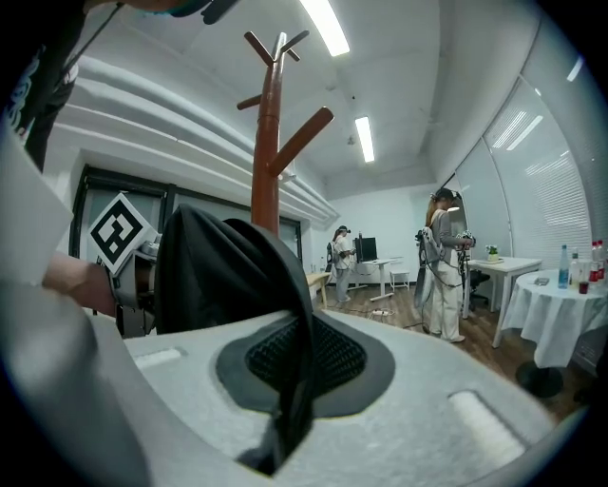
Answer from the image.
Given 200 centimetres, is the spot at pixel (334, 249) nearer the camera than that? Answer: no
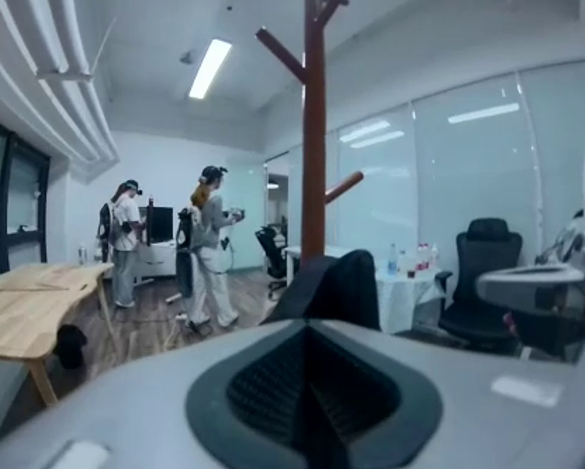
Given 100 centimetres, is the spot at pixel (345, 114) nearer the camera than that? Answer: no
